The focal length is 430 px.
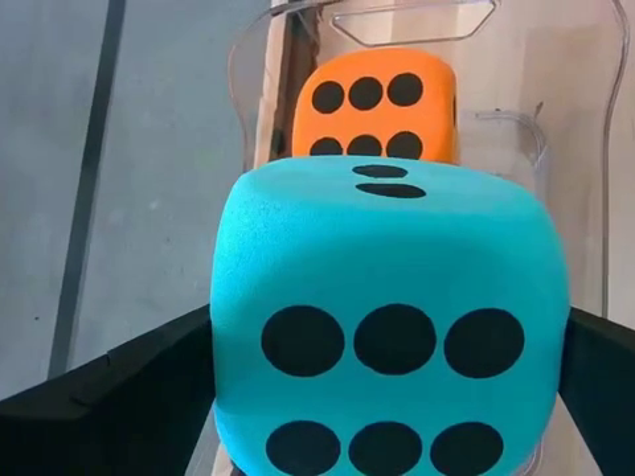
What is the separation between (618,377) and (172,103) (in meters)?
1.512

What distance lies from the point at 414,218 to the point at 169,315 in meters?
1.331

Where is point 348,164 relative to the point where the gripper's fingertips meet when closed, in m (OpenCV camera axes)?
(-0.009, -0.040, 0.006)

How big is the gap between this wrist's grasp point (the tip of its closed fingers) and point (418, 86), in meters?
0.130

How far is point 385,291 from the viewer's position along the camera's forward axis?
8.5cm

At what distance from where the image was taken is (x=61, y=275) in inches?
58.59

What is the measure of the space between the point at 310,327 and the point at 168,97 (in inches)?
59.10

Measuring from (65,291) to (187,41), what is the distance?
920 millimetres

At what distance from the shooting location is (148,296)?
4.426 ft

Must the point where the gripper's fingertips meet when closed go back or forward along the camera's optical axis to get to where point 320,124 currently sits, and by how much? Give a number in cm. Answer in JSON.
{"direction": "forward", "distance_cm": 10.3}

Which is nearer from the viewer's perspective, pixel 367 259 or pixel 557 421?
pixel 367 259

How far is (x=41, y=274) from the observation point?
1523mm

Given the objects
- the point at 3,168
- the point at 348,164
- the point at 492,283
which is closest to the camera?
the point at 492,283

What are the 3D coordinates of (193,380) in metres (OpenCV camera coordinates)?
(-0.025, 0.029, 0.087)

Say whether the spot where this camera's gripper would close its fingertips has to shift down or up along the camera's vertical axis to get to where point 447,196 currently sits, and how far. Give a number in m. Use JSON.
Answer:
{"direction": "up", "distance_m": 0.029}

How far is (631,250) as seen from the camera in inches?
9.06

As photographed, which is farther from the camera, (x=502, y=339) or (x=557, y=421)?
(x=557, y=421)

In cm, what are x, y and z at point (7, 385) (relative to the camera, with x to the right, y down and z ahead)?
(-104.9, 50.1, 151.3)

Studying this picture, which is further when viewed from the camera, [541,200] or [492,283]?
[541,200]

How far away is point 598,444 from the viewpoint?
0.267 ft

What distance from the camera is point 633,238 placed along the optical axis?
0.756 feet

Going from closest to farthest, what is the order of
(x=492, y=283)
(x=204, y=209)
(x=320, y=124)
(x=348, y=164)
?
(x=492, y=283), (x=348, y=164), (x=320, y=124), (x=204, y=209)

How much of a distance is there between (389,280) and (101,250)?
1.535 m

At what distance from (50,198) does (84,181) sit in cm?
15.3

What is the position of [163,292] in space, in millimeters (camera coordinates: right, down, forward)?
(-464, 167, 1332)

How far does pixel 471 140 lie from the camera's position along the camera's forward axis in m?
0.268

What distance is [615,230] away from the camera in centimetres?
23.4
